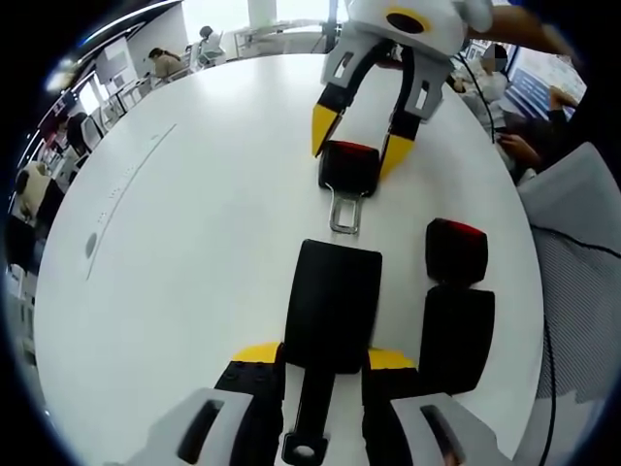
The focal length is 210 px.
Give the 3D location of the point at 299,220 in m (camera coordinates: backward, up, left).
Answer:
(-0.159, 0.022, 0.016)

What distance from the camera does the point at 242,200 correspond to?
16.5cm

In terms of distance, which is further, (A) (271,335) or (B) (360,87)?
(B) (360,87)

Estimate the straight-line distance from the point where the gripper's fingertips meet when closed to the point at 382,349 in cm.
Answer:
4.0

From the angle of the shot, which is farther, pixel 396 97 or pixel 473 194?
pixel 396 97

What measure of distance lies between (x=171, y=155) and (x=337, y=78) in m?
0.22

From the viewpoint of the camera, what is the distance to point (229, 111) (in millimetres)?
232

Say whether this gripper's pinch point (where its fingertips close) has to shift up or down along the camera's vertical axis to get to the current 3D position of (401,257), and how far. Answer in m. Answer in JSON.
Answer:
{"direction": "up", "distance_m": 0.052}

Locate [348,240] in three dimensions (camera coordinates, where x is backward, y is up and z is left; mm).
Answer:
(-153, 7, -21)

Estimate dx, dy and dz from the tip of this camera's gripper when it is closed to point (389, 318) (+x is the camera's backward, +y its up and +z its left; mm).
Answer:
(-15, 11, -44)

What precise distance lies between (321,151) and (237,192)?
0.09 metres

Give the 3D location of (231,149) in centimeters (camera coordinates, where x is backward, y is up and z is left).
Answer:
(-19.3, 11.0, 9.8)

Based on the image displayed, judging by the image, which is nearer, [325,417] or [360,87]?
[325,417]

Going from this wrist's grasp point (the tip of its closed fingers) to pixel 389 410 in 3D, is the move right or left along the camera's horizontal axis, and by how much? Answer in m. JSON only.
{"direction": "right", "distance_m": 0.018}

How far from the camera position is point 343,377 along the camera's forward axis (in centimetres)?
11.5

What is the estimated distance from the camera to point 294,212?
6.36 inches

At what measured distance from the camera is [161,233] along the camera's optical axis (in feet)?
0.50

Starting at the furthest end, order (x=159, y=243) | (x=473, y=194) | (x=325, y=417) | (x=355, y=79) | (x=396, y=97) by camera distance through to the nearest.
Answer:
(x=396, y=97), (x=473, y=194), (x=159, y=243), (x=355, y=79), (x=325, y=417)

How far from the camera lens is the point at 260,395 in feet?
0.20

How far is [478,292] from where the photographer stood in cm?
10.6

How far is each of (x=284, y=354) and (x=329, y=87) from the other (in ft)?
0.65

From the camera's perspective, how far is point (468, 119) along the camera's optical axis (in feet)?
0.86

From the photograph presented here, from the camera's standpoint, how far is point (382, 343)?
0.12 metres

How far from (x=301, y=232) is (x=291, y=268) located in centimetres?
2.9

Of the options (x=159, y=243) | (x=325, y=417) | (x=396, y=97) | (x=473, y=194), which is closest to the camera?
(x=325, y=417)

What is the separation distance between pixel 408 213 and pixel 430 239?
3.5cm

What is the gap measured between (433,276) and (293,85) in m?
0.35
